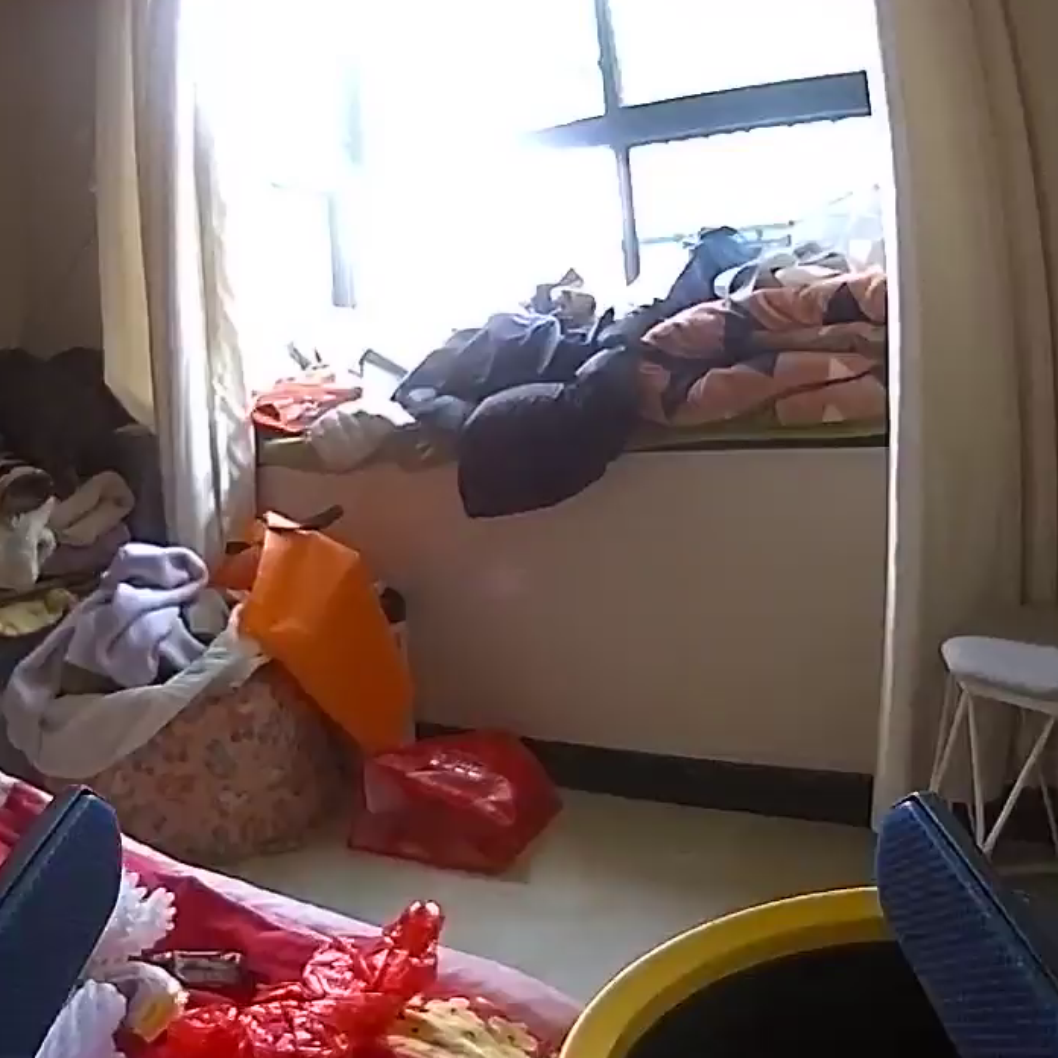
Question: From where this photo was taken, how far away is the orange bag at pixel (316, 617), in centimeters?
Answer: 160 cm

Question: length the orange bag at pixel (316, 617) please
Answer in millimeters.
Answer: 396 mm

